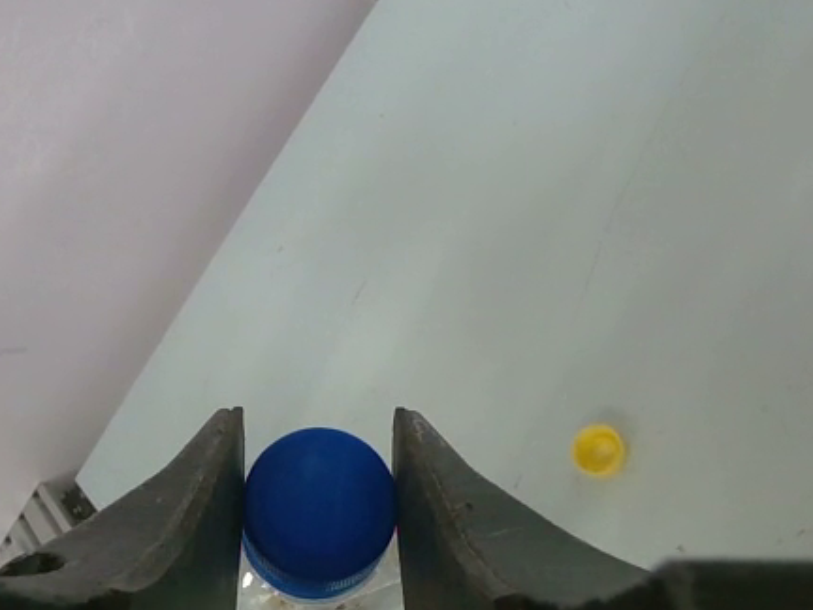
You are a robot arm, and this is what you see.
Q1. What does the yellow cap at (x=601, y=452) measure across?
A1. 30 mm

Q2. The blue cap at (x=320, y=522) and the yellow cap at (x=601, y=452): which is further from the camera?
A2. the yellow cap

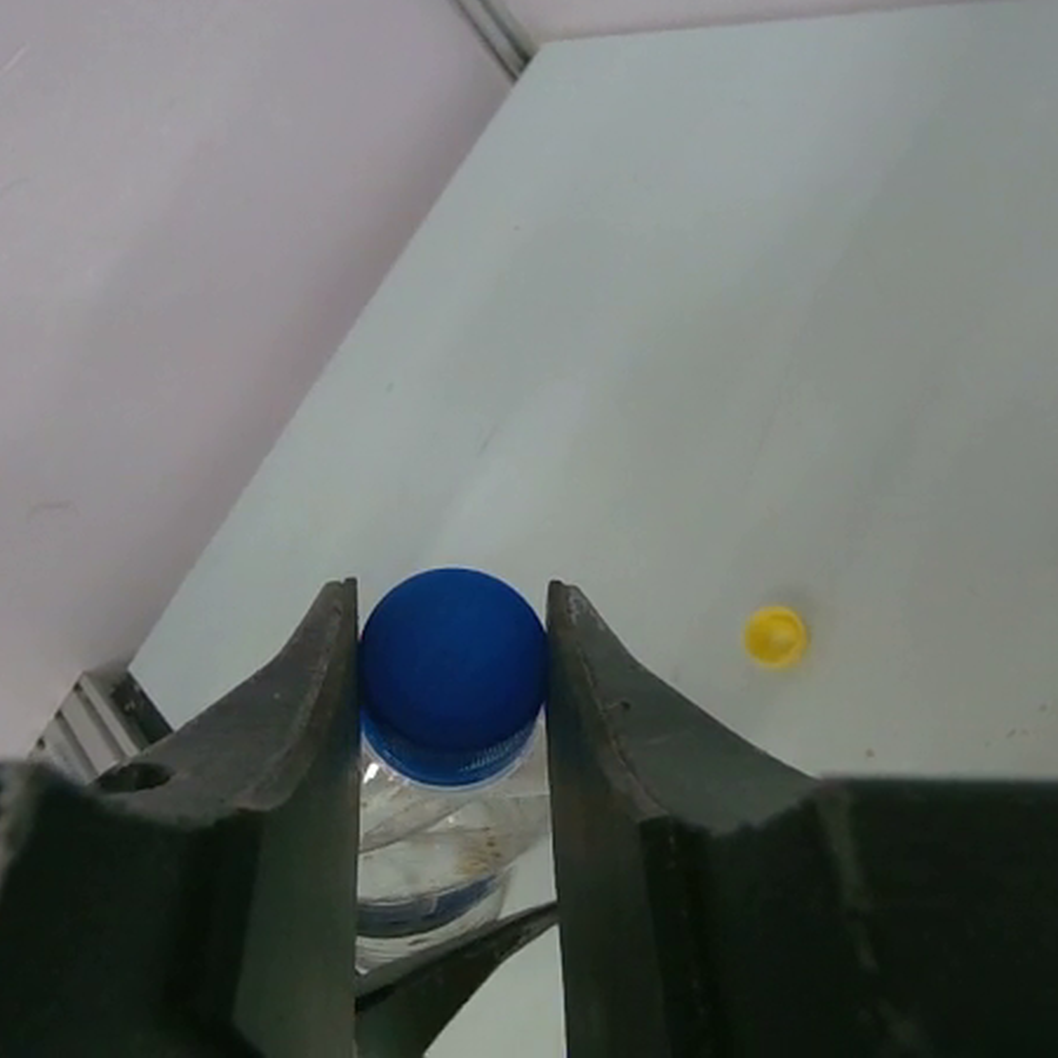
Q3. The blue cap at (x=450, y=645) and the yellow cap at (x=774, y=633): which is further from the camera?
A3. the yellow cap

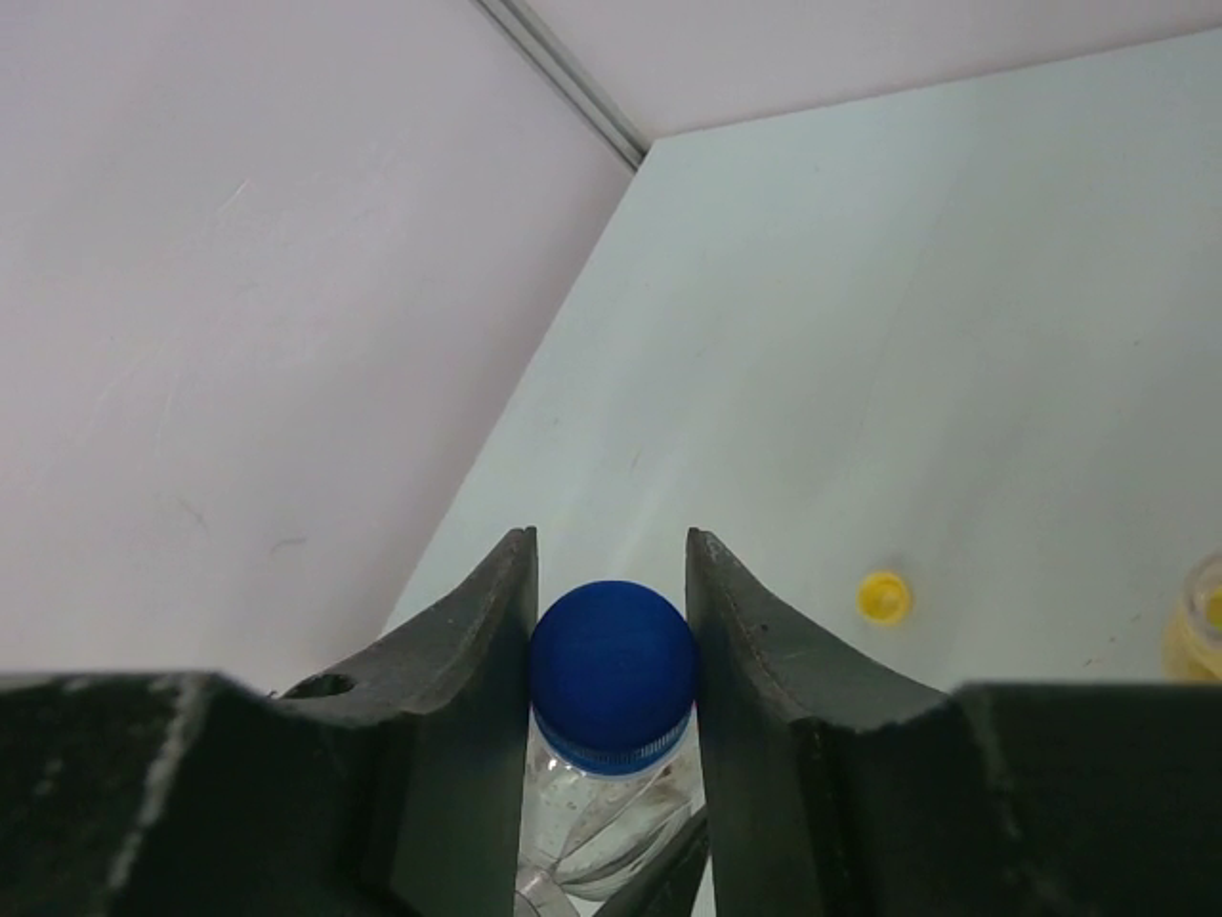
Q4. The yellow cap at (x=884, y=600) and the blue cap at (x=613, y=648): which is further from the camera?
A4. the yellow cap

